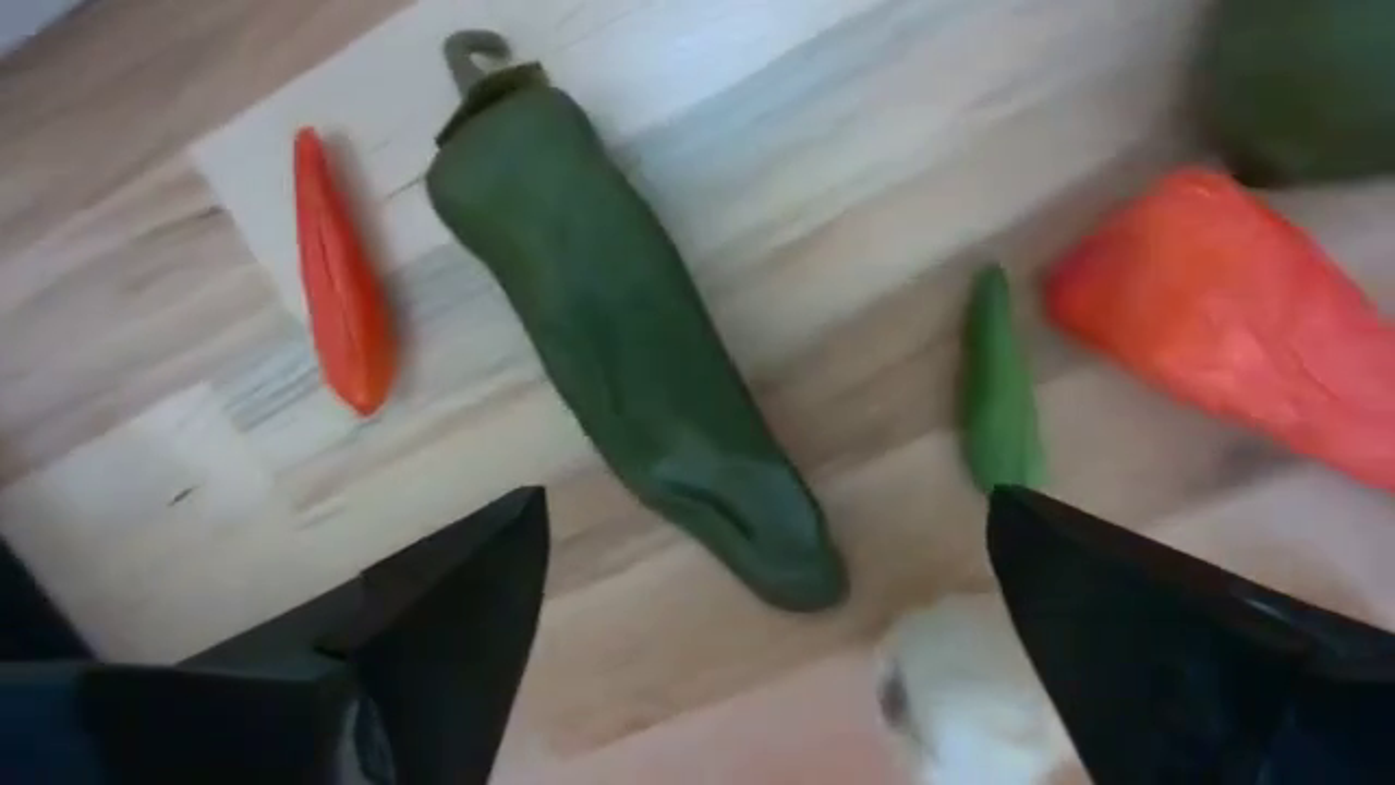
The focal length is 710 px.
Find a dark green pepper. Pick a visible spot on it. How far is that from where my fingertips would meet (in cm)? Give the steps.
Where the fingertips would meet: pixel (769, 523), depth ≈ 11.0 cm
Dark green pepper: pixel (622, 358), depth ≈ 13.3 cm
Ahead = object depth − fingertip depth = 13.3 − 11.0 = 2.3 cm
Right of the fingertips ≈ -2.6 cm
Down from the fingertips ≈ -2.7 cm
Distance = √(ahead² + right² + down²) = √(2.3² + (-2.6)² + (-2.7)²) = 4.4 cm
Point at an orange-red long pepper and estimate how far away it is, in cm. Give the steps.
Location: (1232, 328)
Edge pixels: (1204, 410), (1307, 233)
Apparent size = √((1307 − 1204)² + (410 − 233)²) = 205 px
Physical size ≈ 3.4 cm
Depth = focal length × physical size / apparent size = 710 × 3.4 / 205 = 11.8 cm
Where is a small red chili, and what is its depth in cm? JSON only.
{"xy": [341, 275], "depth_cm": 15.0}
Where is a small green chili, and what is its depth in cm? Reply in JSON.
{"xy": [992, 393], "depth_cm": 14.8}
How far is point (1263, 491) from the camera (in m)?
0.161
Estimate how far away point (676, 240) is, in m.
0.154
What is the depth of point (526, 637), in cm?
9.6
